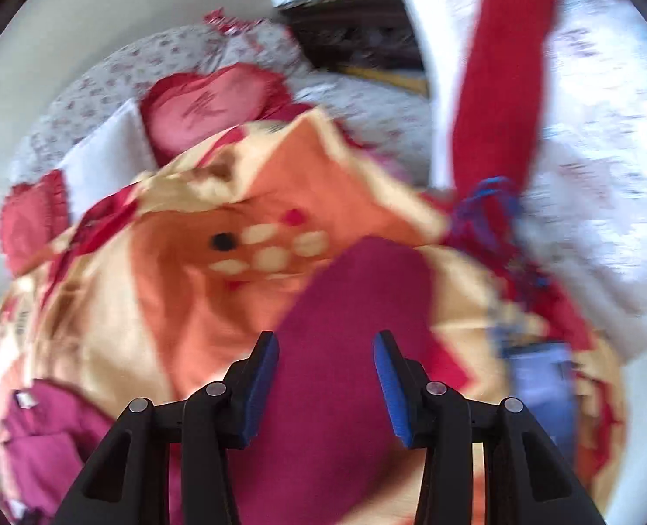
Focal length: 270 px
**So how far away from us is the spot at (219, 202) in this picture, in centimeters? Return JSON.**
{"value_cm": 34.2}

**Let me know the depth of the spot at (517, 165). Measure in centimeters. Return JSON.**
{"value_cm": 19.2}

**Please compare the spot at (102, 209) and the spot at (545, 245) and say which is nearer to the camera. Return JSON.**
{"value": "spot at (545, 245)"}

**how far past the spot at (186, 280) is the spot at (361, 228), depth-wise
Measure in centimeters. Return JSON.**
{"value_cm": 7.3}

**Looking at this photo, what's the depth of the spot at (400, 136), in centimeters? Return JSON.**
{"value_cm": 43.3}

